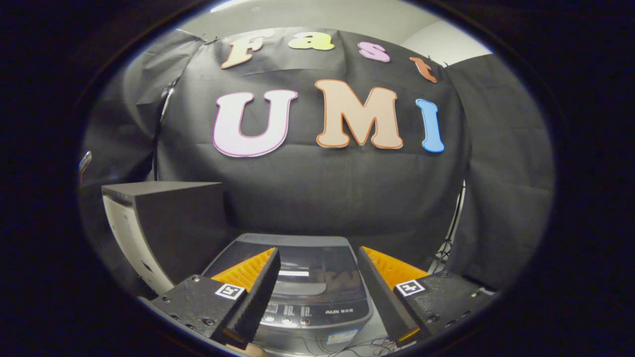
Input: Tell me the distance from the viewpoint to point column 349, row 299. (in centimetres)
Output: 24.1 centimetres
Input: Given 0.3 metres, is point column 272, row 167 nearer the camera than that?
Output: No
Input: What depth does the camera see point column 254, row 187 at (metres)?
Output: 0.475 metres
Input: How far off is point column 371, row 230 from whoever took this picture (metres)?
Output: 0.552 metres
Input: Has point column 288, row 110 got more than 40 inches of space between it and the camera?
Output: No
